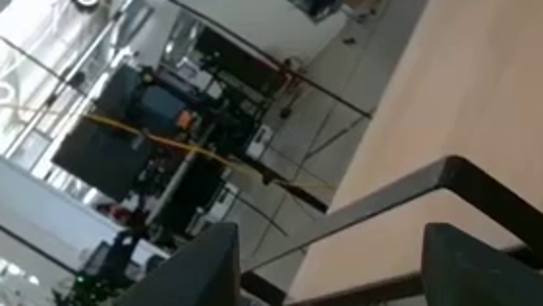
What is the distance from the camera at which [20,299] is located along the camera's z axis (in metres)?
3.017

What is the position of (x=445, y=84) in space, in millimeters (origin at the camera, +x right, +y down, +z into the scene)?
(91, -36, 327)

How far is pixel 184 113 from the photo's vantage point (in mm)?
2775

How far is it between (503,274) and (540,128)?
14.6 centimetres

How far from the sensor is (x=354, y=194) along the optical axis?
14.18 inches

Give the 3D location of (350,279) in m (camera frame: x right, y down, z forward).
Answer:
(0.036, 0.057, 0.285)

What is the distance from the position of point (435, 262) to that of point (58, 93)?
3544mm

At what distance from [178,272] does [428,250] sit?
4.3cm

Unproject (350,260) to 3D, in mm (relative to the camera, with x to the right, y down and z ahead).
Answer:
(38, 51, 300)

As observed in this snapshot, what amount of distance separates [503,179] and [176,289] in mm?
165

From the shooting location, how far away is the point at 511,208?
172 mm

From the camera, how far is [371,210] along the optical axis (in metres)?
0.207

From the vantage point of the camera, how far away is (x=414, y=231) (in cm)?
25.5

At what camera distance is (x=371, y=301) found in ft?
0.893

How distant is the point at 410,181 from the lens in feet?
0.622

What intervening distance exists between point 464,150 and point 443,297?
0.173 metres

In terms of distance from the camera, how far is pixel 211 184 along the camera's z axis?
2.925 m
